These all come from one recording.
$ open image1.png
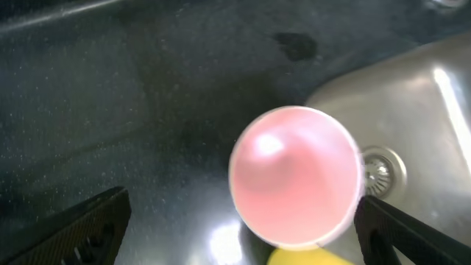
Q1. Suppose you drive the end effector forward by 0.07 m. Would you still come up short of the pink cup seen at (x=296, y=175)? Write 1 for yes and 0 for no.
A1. 0

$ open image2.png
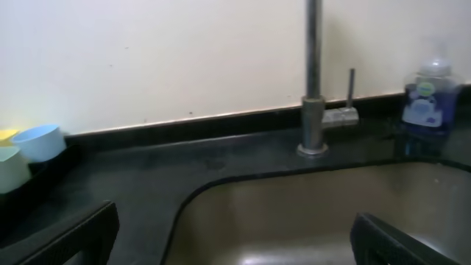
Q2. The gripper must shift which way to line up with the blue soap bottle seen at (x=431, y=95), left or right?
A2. right

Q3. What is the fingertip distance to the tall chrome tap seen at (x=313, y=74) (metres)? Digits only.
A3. 0.314

